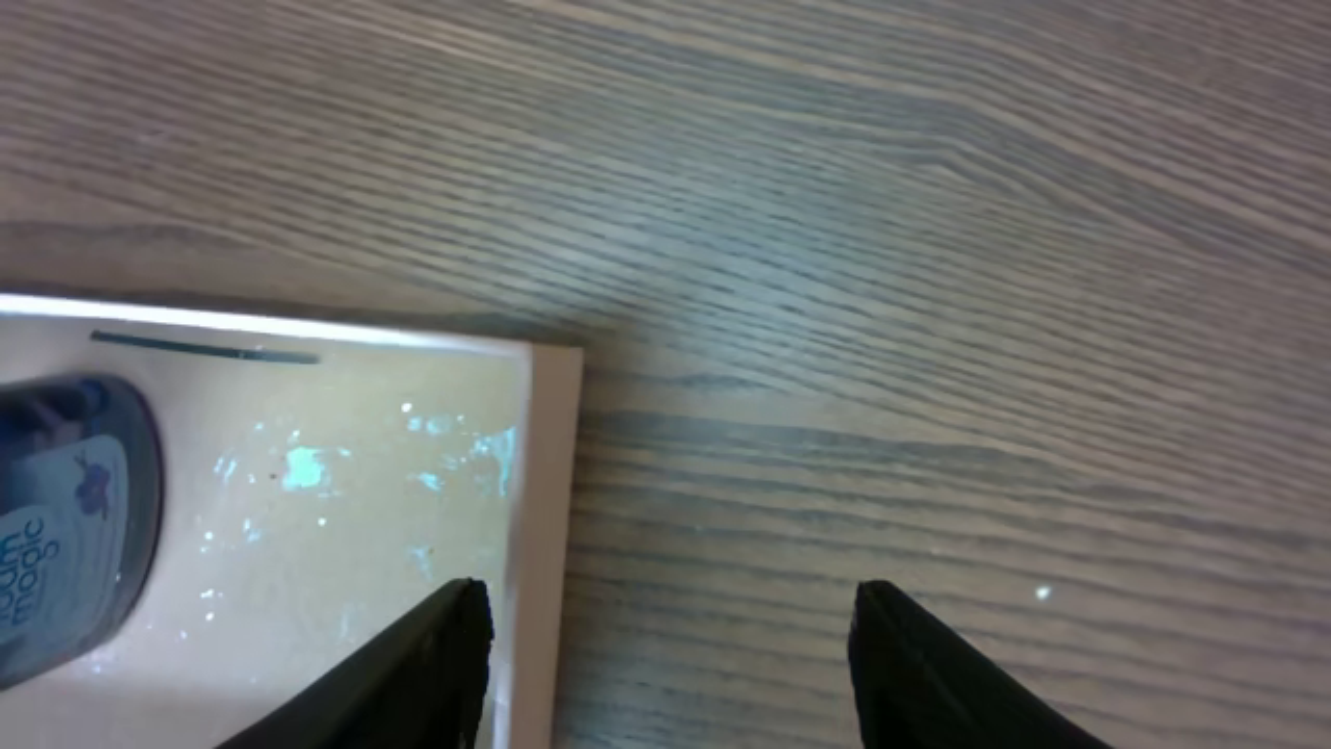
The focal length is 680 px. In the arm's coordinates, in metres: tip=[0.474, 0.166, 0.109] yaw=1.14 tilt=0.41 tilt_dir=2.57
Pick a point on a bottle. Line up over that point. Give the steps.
Bottle: at (80, 454)
Going straight down, the gripper lands at: (639, 476)
Gap right in the image: about -0.145 m
Gap up in the image: about 0.011 m
Image right, in the arm's axes = (cos(yaw), sin(yaw)) = (cos(1.14), sin(1.14)) = (0.418, 0.909)
Image up, in the arm's axes = (-sin(yaw), cos(yaw)) = (-0.909, 0.418)
Move = gap right * image right + gap up * image up = -0.145 * (0.418, 0.909) + 0.011 * (-0.909, 0.418) = (-0.071, -0.127) m
Goal = tip + move = (0.474, 0.166) + (-0.071, -0.127) = (0.403, 0.039) m
Distance to move = sqrt((-0.071)^2 + (-0.127)^2) = 0.145 m
Lined up before the move (within 0.02 m)? 0.145 >= 0.02, so no
